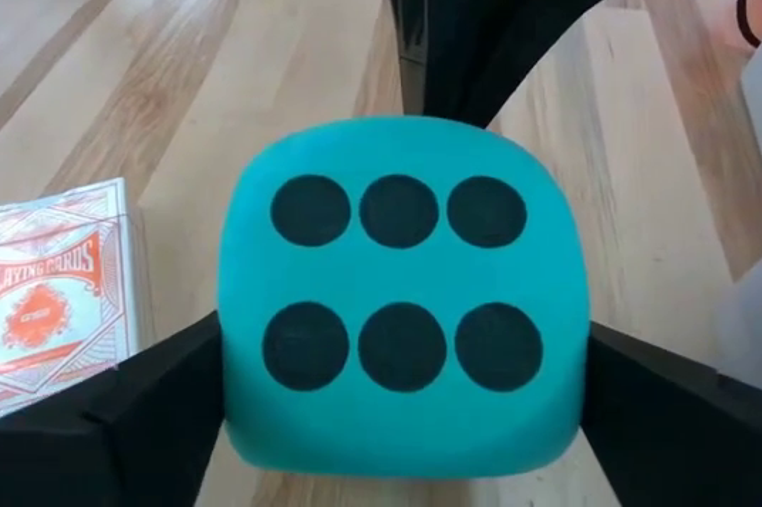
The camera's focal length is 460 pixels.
How far does the teal die at pixel x=404, y=300 lie from the point of view of this shot?
a) 9.2 cm
b) 5.0 cm
-> a) 9.2 cm
What's the teal die at pixel x=404, y=300's width?
a) 7.5 cm
b) 2.4 cm
c) 4.2 cm
d) 13.2 cm
-> a) 7.5 cm
